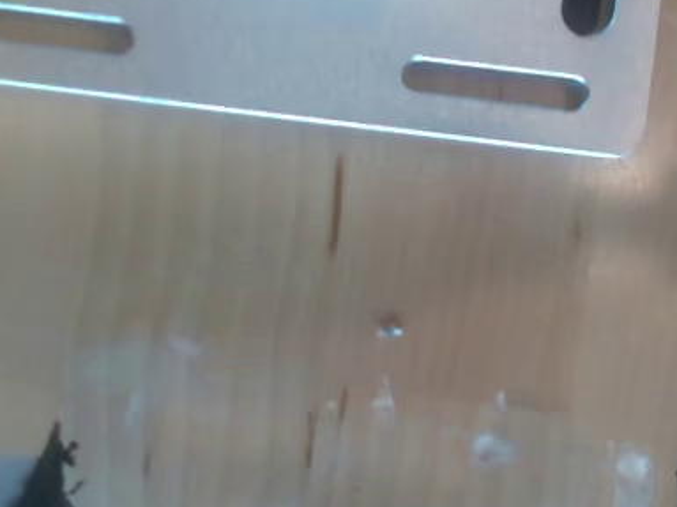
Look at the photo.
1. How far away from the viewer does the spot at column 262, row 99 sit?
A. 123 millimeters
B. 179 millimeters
B
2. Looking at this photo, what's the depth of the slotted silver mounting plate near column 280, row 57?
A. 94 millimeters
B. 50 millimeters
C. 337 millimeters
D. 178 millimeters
D
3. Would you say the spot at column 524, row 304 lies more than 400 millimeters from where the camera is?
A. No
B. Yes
A
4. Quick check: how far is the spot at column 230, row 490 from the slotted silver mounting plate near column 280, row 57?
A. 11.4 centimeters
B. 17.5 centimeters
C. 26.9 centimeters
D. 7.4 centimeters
D
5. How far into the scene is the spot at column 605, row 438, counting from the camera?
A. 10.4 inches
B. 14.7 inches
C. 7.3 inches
C
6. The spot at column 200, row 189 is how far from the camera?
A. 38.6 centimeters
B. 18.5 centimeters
B
